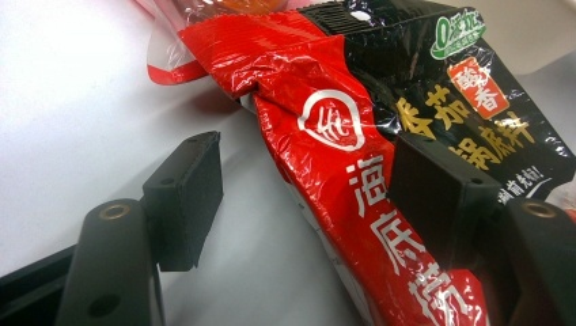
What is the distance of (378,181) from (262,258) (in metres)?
0.05

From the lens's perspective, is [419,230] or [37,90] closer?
[419,230]

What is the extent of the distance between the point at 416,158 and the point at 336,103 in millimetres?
37

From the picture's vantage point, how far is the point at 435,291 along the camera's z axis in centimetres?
9.0

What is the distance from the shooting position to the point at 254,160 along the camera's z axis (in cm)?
11.5

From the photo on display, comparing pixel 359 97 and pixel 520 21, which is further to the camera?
pixel 520 21

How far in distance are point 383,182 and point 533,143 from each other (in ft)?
0.32

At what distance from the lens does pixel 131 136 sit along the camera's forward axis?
10.4cm

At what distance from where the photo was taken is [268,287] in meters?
0.10

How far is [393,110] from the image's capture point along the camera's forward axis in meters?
0.12

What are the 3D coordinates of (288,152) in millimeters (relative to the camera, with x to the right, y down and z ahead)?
(0, -3, 93)

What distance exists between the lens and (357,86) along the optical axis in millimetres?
109

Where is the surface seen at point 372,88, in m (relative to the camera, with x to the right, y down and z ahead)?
(0.033, -0.029, 0.116)

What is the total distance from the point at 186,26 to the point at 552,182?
169 millimetres

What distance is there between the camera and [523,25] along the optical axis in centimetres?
16.3

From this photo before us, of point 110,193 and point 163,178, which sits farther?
point 110,193

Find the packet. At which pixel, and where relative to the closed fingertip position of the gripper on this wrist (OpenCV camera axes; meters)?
(340, 169), offset (0.012, 0.006, -0.013)

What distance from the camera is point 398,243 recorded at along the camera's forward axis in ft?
0.31
